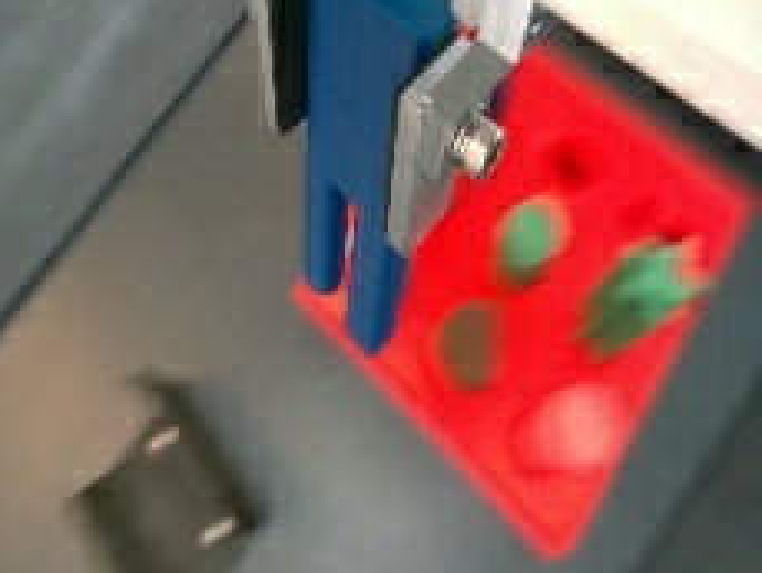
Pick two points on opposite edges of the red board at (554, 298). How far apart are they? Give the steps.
Physical span ~ 28.3 cm
Edges: (422, 429), (701, 155)
Span in pixels = sqrt((701 - 422)**2 + (429 - 155)**2) = 391 px
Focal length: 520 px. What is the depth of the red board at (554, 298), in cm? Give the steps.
Depth = focal length * physical span / span in pixels = 520 * 28.3 / 391 = 37.6 cm
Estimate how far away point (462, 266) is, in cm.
38.5
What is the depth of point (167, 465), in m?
0.436
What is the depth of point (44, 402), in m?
0.479
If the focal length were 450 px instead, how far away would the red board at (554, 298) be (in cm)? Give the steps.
Depth = focal length * physical span / span in pixels = 450 * 28.3 / 391 = 32.6 cm
